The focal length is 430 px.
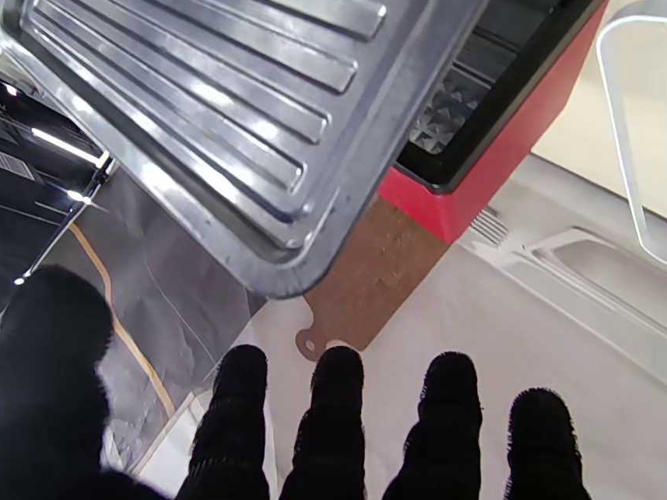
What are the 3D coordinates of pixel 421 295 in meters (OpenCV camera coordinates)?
(0.128, 0.067, 0.621)

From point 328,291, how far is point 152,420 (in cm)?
49.4

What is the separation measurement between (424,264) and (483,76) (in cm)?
36.7

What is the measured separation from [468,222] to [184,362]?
67.3 cm

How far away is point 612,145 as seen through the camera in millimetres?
473

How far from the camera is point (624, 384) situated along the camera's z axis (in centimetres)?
51.2

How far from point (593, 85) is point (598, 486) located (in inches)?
17.98

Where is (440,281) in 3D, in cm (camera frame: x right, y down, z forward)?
(15.4, 4.5, 61.4)

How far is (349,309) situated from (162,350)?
46.7cm

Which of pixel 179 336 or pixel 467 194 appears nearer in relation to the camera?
pixel 467 194

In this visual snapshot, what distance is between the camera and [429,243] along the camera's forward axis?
0.636 m

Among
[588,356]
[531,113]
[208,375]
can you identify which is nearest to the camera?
[531,113]

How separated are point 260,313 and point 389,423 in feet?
0.929

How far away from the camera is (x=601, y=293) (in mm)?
540

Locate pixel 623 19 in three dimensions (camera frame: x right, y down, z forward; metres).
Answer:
(0.128, -0.101, 0.191)

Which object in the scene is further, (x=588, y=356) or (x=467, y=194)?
(x=588, y=356)

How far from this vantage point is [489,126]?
260mm

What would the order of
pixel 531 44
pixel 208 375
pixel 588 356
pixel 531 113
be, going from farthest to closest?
pixel 208 375
pixel 588 356
pixel 531 113
pixel 531 44

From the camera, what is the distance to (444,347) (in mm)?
592

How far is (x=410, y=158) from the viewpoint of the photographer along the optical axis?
27.7 centimetres

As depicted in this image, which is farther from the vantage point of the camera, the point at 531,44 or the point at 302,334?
the point at 302,334

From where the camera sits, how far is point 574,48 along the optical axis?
0.941ft

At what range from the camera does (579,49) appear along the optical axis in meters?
0.305
